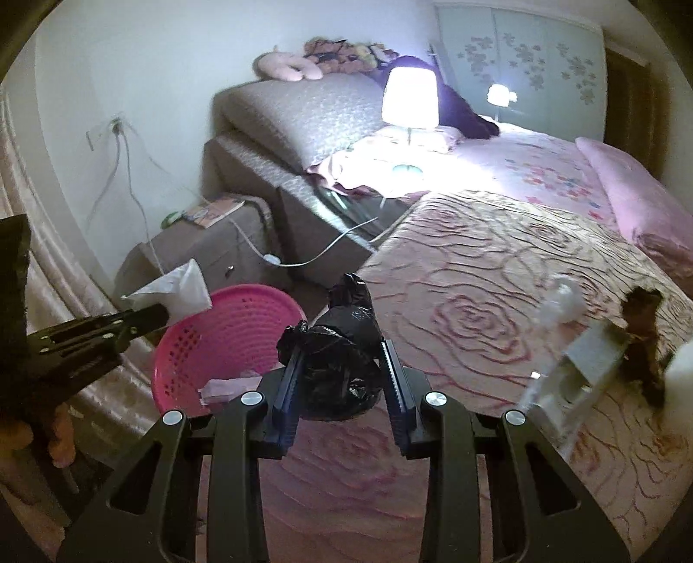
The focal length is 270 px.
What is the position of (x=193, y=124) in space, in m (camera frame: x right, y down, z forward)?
(-0.633, -0.674, 0.840)

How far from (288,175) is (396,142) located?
1.633 ft

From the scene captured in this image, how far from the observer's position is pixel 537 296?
0.195m

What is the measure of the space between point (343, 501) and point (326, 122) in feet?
3.759

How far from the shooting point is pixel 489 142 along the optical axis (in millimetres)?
1118

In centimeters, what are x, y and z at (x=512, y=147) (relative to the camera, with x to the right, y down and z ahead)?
(88.8, -72.7, 106.7)

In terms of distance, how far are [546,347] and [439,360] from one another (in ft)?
0.299

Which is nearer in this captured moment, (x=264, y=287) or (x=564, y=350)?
(x=564, y=350)

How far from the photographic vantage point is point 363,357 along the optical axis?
105 mm

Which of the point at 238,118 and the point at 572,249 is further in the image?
the point at 238,118

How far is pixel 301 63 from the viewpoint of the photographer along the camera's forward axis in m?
0.971

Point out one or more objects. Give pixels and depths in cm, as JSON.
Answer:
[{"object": "crumpled black plastic bag", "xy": [336, 368], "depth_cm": 10.3}, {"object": "rose-patterned bedspread", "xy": [468, 321], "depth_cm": 18.9}]

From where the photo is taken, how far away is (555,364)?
0.147 meters

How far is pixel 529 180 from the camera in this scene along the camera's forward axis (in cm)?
72.4

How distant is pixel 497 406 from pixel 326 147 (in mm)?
1014

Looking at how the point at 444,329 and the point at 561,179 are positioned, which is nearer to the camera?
the point at 444,329

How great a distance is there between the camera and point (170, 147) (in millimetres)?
805

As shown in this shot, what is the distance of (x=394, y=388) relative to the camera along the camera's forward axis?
83 mm
